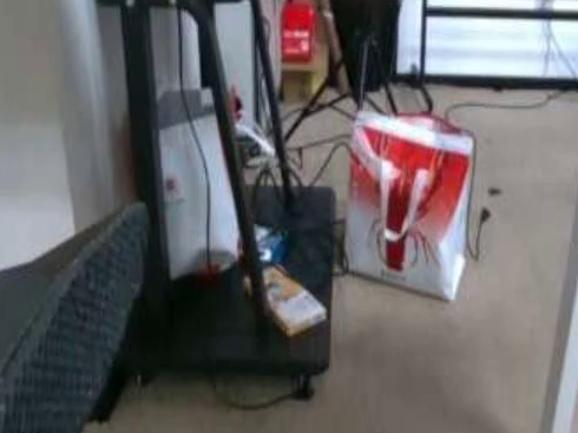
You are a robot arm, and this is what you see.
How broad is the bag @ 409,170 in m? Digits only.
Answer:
0.29
